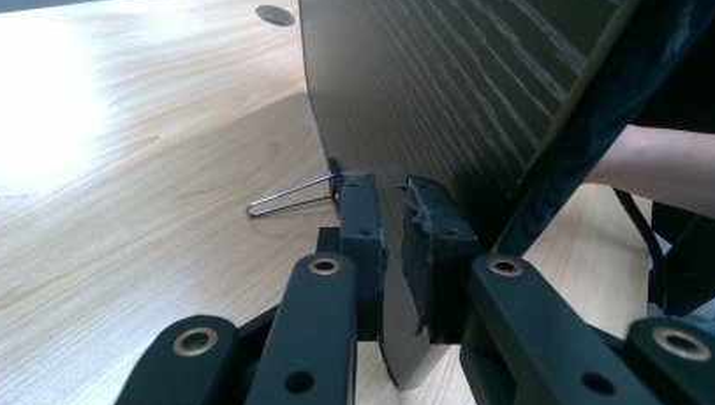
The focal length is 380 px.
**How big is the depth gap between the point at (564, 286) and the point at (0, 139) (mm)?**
90

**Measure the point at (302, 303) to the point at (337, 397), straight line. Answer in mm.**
19

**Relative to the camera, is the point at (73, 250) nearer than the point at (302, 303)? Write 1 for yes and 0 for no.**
0

